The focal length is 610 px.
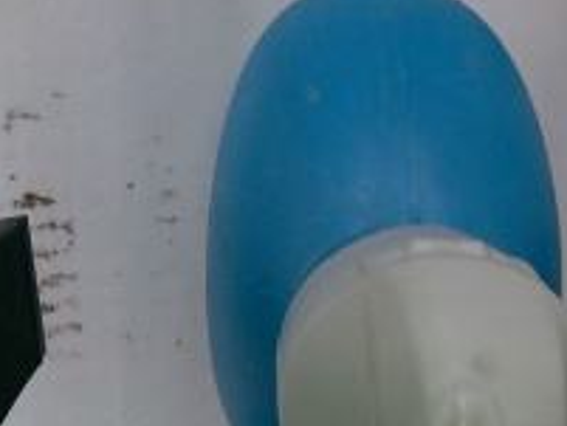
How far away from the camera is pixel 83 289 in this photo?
0.252 m

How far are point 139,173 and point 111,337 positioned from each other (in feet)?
0.231

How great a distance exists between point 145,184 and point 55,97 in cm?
4.8

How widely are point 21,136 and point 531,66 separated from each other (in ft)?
0.670

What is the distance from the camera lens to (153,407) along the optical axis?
0.261 m

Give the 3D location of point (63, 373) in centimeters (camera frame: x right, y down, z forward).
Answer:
(-9.4, 6.8, 25.7)

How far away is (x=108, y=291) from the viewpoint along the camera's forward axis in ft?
0.827

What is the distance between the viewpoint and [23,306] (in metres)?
0.095

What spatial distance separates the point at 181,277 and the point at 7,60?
0.358 ft

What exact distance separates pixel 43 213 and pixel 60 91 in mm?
49

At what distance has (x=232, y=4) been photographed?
23.6cm

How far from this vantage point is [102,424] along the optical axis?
0.262 metres

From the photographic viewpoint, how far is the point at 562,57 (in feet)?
0.804

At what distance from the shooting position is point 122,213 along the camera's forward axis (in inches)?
9.73

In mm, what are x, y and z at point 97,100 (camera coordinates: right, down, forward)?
(-73, -44, 240)

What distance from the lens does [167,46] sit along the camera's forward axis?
23.8 centimetres

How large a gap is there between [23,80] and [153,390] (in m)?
0.138

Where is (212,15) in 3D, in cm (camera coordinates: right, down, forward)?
(-2.7, -7.6, 23.7)
